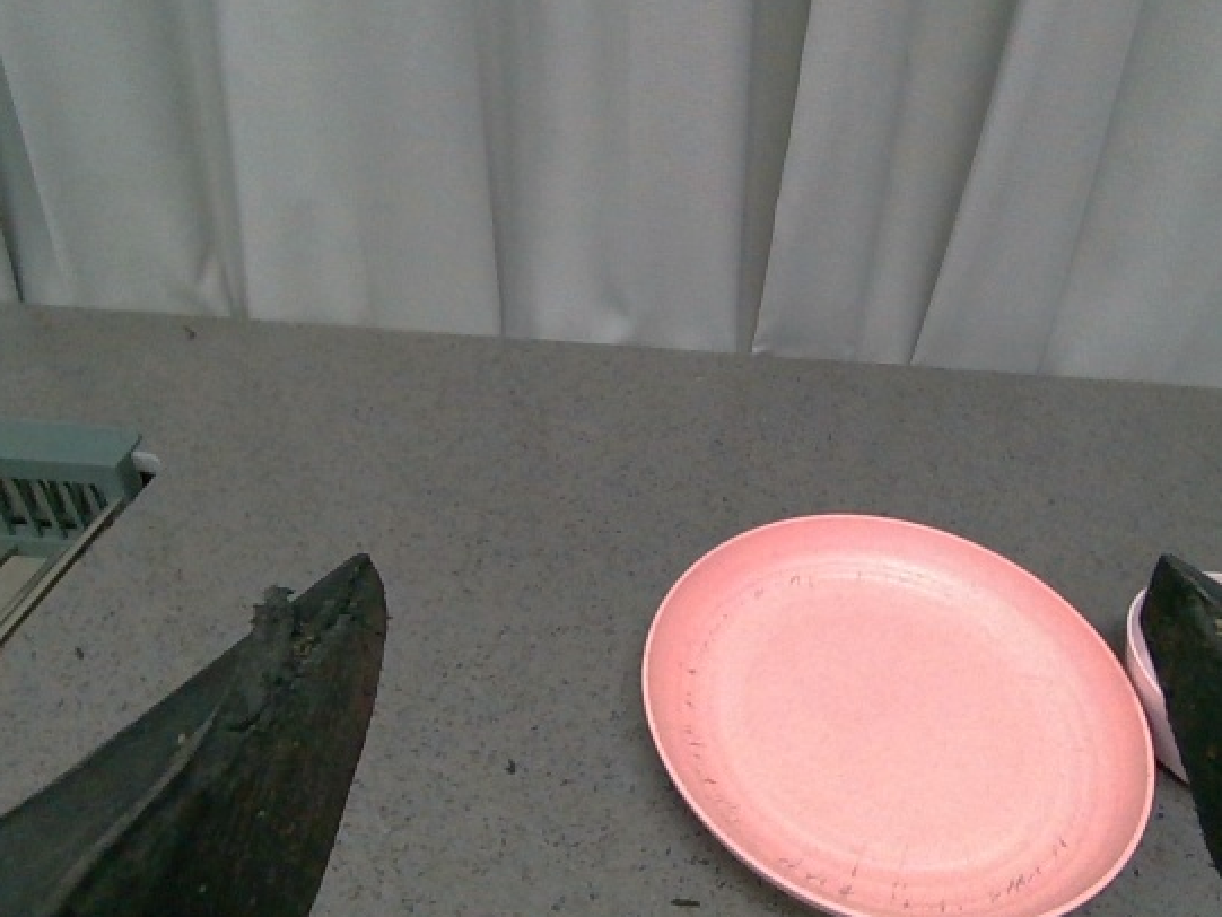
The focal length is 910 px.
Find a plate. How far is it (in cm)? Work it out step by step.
Pixel: (900, 719)
Opposite edges: (660, 608), (1135, 846)
Apparent size = √((1135 − 660)² + (846 − 608)²) = 531 px
Physical size ≈ 22.1 cm
Distance = focal length × physical size ÷ apparent size = 910 × 22.1 ÷ 531 = 37.9 cm
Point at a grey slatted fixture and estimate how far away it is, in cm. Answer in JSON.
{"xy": [30, 498], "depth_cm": 58.0}
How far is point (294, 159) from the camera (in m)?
0.655
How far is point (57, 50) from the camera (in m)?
0.613
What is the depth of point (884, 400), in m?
0.677
